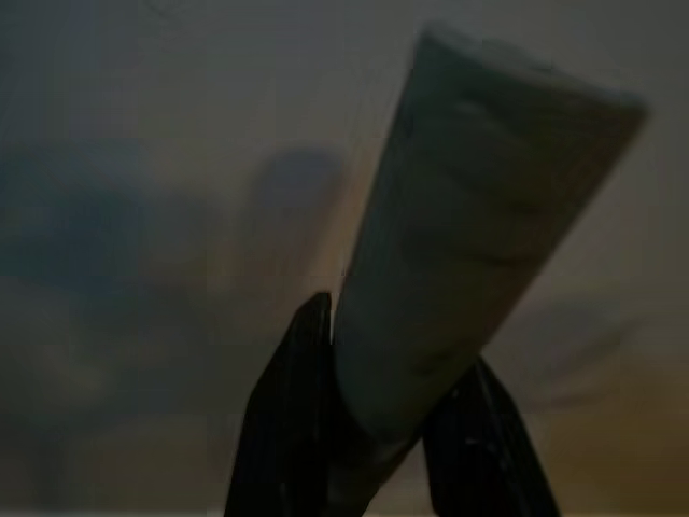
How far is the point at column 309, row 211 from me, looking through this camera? about 18.7 centimeters
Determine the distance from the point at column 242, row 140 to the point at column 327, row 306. about 10.4 centimeters
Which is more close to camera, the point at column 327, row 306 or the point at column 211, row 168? the point at column 327, row 306
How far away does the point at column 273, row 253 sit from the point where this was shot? about 19.7 centimeters
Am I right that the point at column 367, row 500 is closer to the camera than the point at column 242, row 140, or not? yep
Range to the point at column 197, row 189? about 17.9 centimeters
